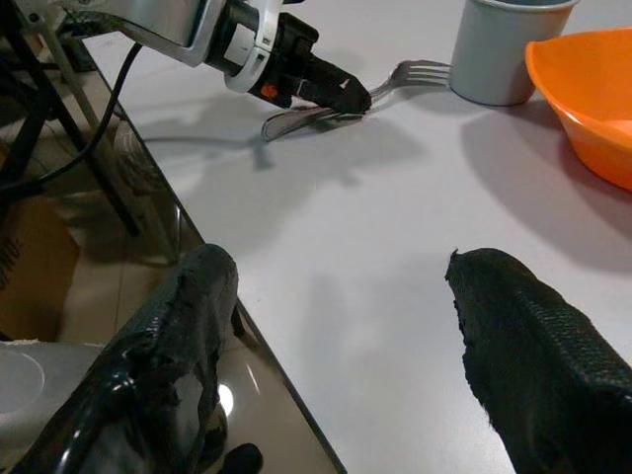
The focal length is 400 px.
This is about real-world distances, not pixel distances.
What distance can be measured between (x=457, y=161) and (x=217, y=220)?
0.587 feet

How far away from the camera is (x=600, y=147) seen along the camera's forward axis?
247 mm

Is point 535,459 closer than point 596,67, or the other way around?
point 535,459

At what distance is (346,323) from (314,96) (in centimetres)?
17.5

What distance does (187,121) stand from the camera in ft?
1.16

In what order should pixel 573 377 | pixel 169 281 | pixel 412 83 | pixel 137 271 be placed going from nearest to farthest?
1. pixel 573 377
2. pixel 169 281
3. pixel 412 83
4. pixel 137 271

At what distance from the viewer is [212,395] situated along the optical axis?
79 millimetres

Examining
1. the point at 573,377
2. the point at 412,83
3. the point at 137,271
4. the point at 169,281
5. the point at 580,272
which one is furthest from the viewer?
the point at 137,271

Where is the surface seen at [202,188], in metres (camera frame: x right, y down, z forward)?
(-0.082, -0.032, 0.295)

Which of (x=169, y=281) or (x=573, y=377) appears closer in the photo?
(x=573, y=377)

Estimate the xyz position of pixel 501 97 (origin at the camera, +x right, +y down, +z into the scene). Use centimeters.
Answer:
(15.5, -11.3, 33.7)

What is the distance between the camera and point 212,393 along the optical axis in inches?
3.11

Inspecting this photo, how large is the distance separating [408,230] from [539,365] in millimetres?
195

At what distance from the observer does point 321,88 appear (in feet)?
0.99

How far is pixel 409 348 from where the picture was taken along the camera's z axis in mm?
203

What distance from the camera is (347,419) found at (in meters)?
0.18

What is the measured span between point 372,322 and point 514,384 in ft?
0.48

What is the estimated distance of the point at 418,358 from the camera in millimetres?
199

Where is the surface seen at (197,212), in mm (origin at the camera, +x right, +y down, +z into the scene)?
(-82, -13, 278)

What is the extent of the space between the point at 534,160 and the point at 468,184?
57 millimetres

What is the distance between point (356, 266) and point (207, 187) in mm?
129

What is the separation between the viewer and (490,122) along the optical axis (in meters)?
0.33

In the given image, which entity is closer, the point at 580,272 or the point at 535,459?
the point at 535,459
